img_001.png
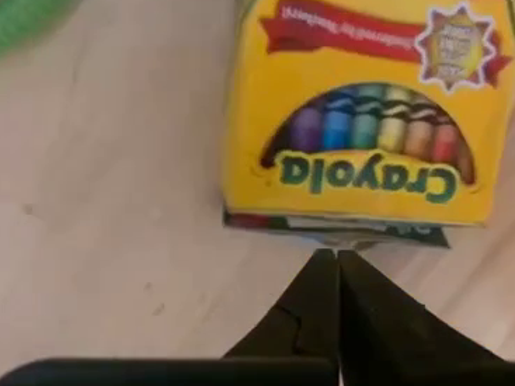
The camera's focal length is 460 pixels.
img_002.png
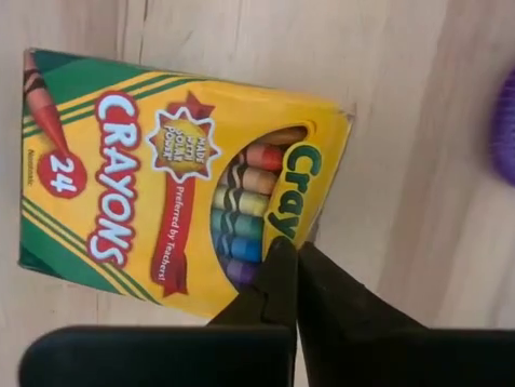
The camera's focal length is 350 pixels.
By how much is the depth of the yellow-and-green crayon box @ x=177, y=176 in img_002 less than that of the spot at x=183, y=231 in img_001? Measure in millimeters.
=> 33 mm
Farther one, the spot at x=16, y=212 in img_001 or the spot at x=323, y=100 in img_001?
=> the spot at x=16, y=212 in img_001
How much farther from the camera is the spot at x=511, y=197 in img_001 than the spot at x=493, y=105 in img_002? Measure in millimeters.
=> 27 mm
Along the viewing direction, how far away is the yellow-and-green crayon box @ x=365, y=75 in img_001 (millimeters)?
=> roughly 106 mm
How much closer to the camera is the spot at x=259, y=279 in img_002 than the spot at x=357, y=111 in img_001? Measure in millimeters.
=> 30 mm
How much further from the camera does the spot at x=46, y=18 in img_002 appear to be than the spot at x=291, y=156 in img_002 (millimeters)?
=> roughly 27 mm
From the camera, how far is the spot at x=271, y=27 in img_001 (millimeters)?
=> roughly 101 mm
